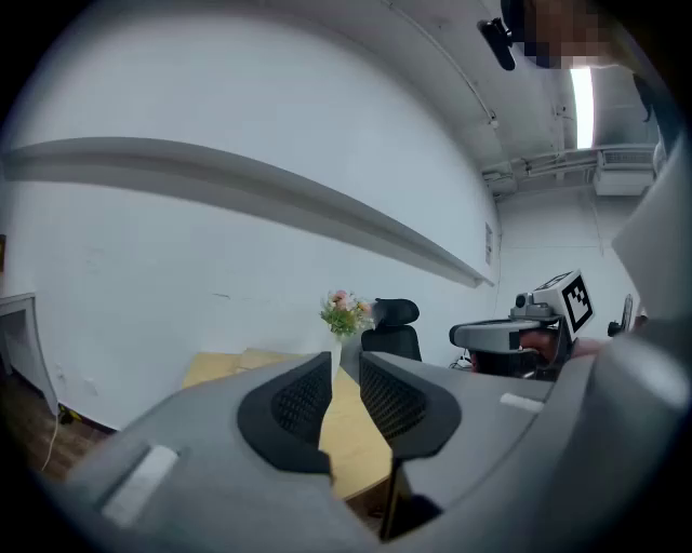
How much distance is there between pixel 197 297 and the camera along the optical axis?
0.511 m

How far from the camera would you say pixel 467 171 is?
152.1 cm

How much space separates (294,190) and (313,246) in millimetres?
274

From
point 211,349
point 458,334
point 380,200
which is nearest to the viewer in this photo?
point 458,334

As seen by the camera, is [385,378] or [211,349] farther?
[211,349]

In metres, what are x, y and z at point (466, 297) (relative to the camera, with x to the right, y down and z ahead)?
(1.560, 0.293, 1.827)

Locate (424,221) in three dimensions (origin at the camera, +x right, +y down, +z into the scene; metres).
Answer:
(0.500, -0.341, 0.958)

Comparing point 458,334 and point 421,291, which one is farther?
point 421,291

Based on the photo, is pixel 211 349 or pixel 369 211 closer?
pixel 211 349

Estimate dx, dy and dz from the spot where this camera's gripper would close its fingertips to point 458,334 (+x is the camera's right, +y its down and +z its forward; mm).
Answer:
(120, 14, 48)

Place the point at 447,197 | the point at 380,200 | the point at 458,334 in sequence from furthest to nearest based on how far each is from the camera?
the point at 447,197, the point at 380,200, the point at 458,334

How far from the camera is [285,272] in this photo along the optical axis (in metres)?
0.703

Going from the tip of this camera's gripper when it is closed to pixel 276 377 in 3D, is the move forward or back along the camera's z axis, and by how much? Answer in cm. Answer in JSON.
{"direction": "back", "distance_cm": 3.7}

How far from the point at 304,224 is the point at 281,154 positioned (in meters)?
0.315

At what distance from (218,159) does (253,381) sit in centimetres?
75.1

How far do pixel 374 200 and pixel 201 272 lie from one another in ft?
2.680

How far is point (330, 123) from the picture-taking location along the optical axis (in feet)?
1.970

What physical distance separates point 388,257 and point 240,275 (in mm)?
835

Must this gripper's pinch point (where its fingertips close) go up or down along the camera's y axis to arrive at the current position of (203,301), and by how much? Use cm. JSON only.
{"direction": "down", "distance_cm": 5.4}

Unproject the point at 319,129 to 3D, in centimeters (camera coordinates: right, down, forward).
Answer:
(-11.8, -65.0, 57.6)

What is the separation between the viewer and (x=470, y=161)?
1651mm

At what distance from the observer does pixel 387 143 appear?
0.793m

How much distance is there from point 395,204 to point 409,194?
0.548 feet

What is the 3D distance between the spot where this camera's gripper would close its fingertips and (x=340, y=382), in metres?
0.592

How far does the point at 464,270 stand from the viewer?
166.6 cm

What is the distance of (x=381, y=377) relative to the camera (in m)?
0.086

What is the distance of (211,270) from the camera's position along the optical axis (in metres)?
0.539
